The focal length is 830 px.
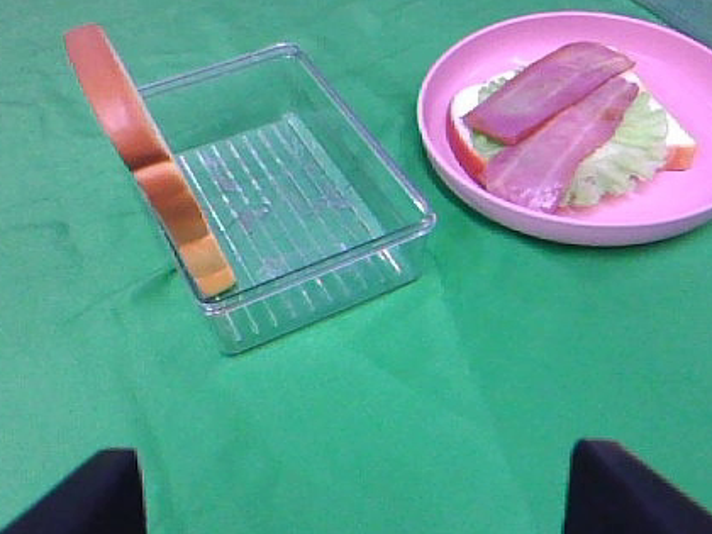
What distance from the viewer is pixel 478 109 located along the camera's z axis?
1.712ft

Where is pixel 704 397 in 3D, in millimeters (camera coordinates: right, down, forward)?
(172, 65, 416)

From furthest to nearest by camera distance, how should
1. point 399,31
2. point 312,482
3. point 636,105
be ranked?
point 399,31 → point 636,105 → point 312,482

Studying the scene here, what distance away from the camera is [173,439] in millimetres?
410

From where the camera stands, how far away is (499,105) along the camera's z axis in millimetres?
518

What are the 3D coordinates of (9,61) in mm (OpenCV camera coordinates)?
(-261, -155, 637)

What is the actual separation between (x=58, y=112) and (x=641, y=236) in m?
0.399

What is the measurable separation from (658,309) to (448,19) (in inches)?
12.02

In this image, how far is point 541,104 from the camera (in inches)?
20.24

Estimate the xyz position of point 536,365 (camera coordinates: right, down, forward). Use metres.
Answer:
(0.093, 0.051, 0.432)

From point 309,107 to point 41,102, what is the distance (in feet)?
0.660

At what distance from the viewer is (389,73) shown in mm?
607

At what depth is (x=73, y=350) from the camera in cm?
45.0

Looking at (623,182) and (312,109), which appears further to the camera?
(312,109)

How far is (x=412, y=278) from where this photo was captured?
1.550 feet

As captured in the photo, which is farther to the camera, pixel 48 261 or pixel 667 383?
pixel 48 261

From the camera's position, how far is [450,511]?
0.380 meters

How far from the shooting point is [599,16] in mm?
583

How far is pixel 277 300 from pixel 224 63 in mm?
190

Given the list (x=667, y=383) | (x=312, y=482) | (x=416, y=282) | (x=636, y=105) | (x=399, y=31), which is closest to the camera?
(x=312, y=482)

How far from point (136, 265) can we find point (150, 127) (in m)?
0.124

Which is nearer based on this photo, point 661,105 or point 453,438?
point 453,438

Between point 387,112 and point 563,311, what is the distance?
0.200 m
